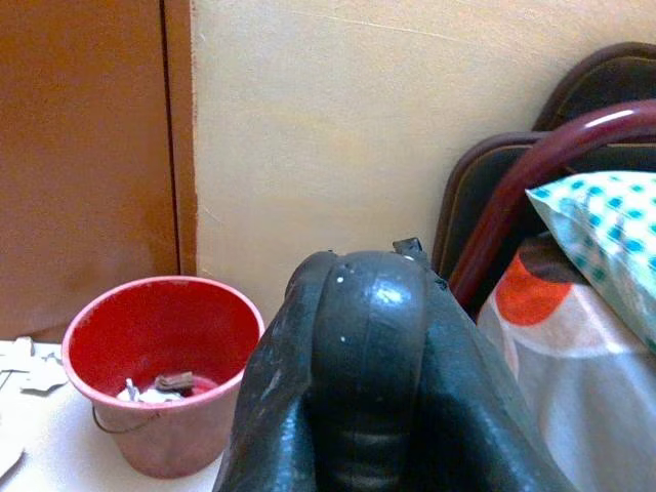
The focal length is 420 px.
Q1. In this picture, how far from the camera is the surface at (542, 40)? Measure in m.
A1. 0.582 m

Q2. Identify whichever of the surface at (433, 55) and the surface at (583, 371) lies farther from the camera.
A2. the surface at (433, 55)

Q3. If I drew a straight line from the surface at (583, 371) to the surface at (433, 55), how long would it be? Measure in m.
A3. 0.446 m

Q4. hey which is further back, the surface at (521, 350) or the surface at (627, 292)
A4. the surface at (521, 350)

